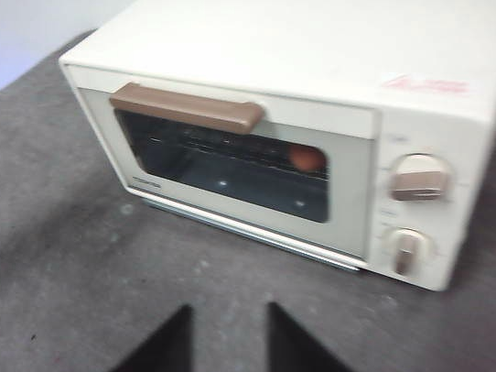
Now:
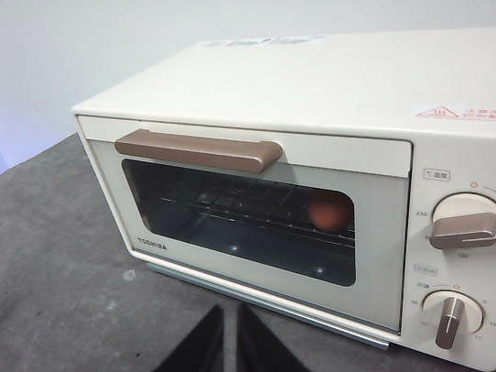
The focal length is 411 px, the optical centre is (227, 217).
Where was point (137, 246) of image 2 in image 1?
[132, 183]
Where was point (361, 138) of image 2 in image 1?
[336, 105]
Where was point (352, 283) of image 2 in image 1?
[327, 221]
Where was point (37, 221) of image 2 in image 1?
[30, 155]
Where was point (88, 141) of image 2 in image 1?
[79, 89]
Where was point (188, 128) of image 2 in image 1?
[178, 85]
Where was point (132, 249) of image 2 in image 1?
[128, 186]
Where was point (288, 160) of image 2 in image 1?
[272, 119]
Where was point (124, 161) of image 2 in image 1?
[116, 110]
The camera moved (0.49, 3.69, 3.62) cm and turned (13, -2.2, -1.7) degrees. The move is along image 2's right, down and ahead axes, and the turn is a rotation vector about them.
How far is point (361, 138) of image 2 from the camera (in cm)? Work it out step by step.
In image 1: (336, 105)
Lens distortion: small
Without the rotation = (336, 105) rotated by (-13, 2.2, 1.7) degrees = (351, 204)
Disparity in y = 204 - 138 = 66 px
Pixels from centre = 204 - 217 = -13 px
Depth = (focal length * move down - pixels from centre * move ahead) / disparity = (411 * 3.69 - (-13) * 3.62) / 66 = (1516.59 - (-47.06)) / 66 = 1563.65 / 66 = 23.7 cm
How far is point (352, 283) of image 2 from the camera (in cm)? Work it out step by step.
In image 1: (327, 221)
Lens distortion: small
Without the rotation = (327, 221) rotated by (-13, 2.2, 1.7) degrees = (346, 320)
Disparity in y = 320 - 283 = 37 px
Pixels from centre = 320 - 217 = 103 px
Depth = (focal length * move down - pixels from centre * move ahead) / disparity = (411 * 3.69 - 103 * 3.62) / 37 = (1516.59 - 372.86) / 37 = 1143.73 / 37 = 30.9 cm
